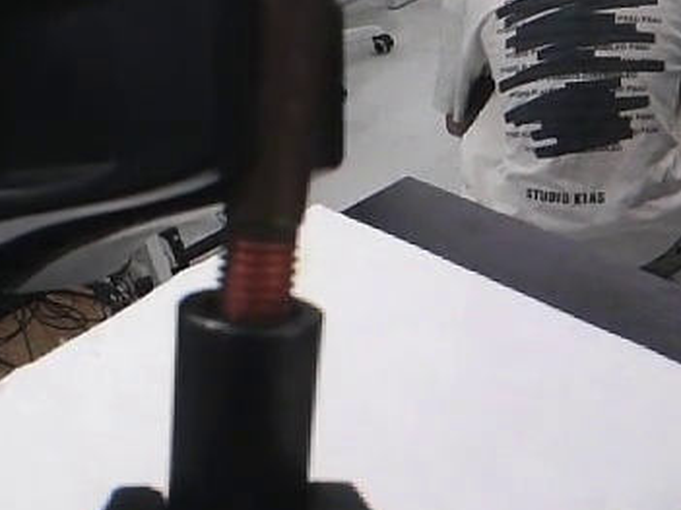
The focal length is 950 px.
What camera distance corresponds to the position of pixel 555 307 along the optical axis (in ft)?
2.06

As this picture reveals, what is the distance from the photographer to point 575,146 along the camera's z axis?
5.105ft

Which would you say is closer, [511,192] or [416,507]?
[416,507]

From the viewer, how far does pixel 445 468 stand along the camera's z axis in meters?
0.52

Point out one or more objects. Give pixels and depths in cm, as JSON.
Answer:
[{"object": "black sleeve", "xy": [243, 437], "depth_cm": 10.8}]

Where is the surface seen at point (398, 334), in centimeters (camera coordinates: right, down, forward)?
(3.8, 5.3, 63.1)

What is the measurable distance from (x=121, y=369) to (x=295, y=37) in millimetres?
590

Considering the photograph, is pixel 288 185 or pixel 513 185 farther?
pixel 513 185

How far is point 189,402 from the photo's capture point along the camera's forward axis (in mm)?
109

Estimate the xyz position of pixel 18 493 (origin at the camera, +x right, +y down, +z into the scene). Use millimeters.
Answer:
(-200, 149, 570)

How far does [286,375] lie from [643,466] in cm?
42.3

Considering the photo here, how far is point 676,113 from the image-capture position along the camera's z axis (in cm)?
159.3

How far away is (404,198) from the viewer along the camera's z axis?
80.1 cm

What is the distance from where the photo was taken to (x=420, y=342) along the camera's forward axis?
61.9cm

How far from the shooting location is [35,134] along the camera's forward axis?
0.383ft

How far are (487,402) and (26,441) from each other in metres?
0.30

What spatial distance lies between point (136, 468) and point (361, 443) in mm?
140

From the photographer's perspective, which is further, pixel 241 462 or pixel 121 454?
pixel 121 454
